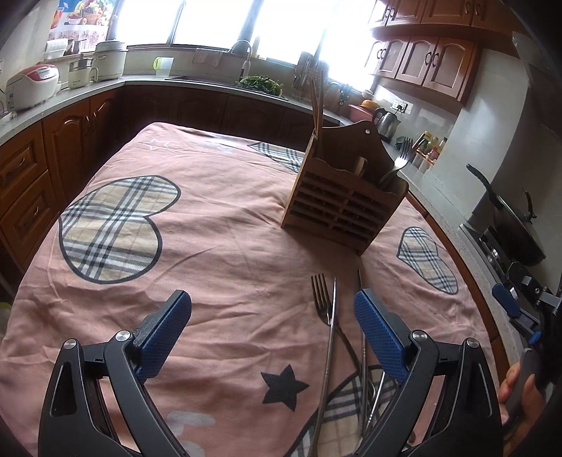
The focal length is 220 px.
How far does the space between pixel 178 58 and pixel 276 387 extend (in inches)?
79.86

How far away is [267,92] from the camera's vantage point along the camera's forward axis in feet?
4.064

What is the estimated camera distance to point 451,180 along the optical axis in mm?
722

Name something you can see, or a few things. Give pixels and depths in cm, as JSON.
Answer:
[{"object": "pink cloth", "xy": [225, 225], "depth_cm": 28.2}, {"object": "wooden utensil holder", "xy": [342, 206], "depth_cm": 28.4}, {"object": "fork", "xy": [402, 163], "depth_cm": 27.2}]

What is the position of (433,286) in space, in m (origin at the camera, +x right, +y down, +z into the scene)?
(0.316, 0.108, 0.322)

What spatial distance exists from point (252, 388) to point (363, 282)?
0.209 meters

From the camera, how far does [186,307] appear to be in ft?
0.341

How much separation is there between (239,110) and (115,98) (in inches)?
32.01

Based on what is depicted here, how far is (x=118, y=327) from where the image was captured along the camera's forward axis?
0.144 meters

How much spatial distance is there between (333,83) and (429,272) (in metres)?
1.616

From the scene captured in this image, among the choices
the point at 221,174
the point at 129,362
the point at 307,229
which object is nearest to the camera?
the point at 129,362

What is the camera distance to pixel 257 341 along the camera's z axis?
181 mm

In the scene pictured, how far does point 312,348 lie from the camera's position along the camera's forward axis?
19.1 cm

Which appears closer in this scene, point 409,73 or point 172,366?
point 172,366

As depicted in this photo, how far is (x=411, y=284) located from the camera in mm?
308

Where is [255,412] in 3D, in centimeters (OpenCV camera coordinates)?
(-1.2, 14.8, 13.0)

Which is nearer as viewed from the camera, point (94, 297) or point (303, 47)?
point (94, 297)

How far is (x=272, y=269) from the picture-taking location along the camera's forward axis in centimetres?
25.3
